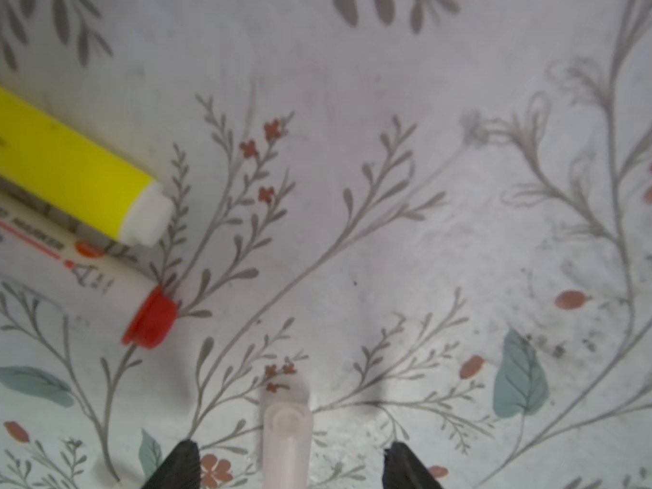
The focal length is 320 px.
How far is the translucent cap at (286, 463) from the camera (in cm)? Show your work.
Physical size ≈ 1.5 cm
Edges: (262, 462), (308, 464)
Size in the image = sqrt((308 - 262)^2 + (464 - 462)^2) = 46 px
Distance from the camera = focal length * physical size / size in the image = 320 * 1.5 / 46 = 10.4 cm
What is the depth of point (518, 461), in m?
0.112
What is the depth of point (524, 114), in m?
0.070
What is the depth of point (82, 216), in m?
0.067
